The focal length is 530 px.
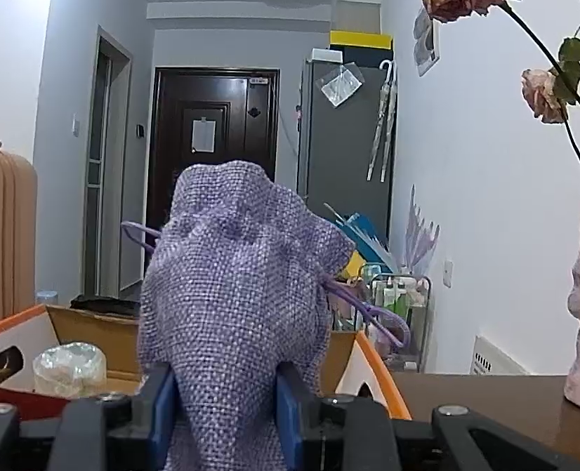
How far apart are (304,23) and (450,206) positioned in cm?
317.8

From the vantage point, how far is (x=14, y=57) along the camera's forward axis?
8.276ft

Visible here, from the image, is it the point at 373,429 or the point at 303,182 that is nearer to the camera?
the point at 373,429

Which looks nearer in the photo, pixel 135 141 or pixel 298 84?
pixel 135 141

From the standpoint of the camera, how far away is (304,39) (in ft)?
15.148

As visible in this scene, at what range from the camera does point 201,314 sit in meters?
0.147

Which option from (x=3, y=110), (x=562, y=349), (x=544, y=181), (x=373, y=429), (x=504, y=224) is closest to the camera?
(x=373, y=429)

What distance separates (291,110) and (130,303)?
143.02 inches

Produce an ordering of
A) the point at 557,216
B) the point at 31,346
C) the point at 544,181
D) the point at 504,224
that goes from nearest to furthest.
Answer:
the point at 31,346 < the point at 557,216 < the point at 544,181 < the point at 504,224

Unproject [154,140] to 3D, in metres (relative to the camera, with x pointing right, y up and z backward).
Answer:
(-1.250, 0.900, -4.728)

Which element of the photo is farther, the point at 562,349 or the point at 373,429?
the point at 562,349

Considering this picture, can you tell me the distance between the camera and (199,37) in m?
4.630

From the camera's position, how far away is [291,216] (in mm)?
184

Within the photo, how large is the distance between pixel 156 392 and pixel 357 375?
355 mm

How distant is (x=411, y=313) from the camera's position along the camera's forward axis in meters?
2.022

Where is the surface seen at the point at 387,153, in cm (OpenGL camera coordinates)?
(58.1, 48.3, -304.5)

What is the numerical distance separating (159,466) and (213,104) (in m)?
4.830

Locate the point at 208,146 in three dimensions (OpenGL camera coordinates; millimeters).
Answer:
(-744, 824, -4742)

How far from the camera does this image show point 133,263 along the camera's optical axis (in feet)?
15.213

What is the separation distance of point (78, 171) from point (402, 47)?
2199 millimetres

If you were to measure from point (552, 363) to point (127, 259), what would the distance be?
3985 millimetres

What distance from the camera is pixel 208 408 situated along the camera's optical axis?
0.431 feet

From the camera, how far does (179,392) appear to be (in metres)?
0.136
